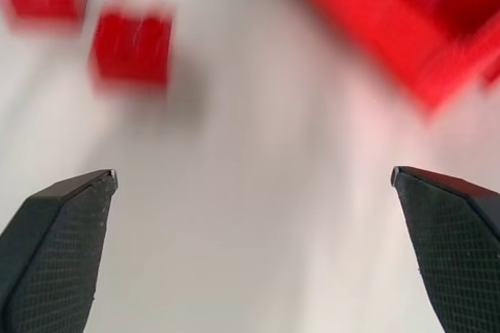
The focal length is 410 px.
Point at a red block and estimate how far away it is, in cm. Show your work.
Location: (131, 40)
Edges: (93, 40), (169, 49)
Apparent span = √((169 - 93)² + (49 - 40)²) = 77 px
Physical span ≈ 3.2 cm
Distance from the camera = focal length × physical span / apparent span = 410 × 3.2 / 77 = 17.0 cm
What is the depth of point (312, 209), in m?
0.161
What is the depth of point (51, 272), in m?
0.067
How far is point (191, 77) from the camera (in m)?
0.177
